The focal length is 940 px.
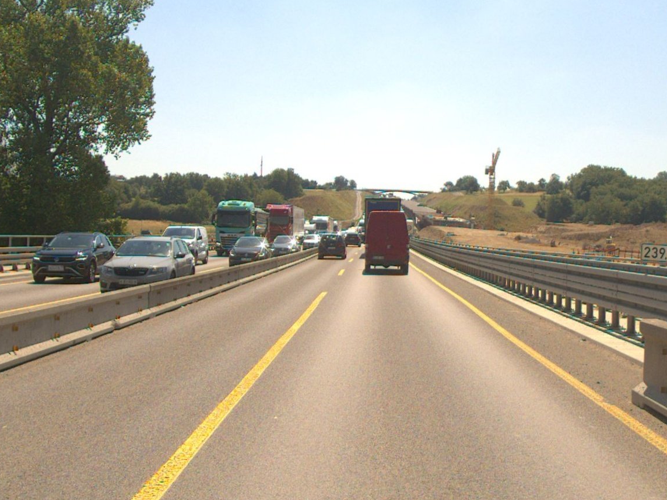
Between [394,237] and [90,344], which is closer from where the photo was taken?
[90,344]

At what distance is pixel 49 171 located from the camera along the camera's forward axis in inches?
2858

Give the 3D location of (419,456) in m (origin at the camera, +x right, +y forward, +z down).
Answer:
(0.63, 6.87, 1.43)

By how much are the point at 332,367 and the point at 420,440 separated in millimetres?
4042

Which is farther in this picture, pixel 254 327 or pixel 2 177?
pixel 2 177

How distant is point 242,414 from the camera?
832 cm

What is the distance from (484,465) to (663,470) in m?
1.20

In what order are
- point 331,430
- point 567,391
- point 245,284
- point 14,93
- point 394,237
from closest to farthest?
point 331,430 < point 567,391 < point 245,284 < point 394,237 < point 14,93

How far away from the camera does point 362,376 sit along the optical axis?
34.9ft

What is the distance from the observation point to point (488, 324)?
1731 cm

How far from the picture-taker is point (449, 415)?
839cm

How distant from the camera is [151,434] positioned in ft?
24.3

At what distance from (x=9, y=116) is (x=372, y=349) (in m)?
65.7

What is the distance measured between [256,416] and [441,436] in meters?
1.70

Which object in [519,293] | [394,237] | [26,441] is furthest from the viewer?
[394,237]

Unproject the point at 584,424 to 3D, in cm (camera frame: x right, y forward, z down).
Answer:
(215, 799, 143)

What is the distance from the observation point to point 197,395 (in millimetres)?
9326

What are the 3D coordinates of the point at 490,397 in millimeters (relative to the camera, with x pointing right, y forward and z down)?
(1574, 9372, 1410)

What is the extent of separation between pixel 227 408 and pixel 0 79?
68.1m

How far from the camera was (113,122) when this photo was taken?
75399 millimetres

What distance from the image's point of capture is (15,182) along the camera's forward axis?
258ft

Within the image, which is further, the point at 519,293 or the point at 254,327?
the point at 519,293

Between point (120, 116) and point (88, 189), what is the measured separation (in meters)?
6.09
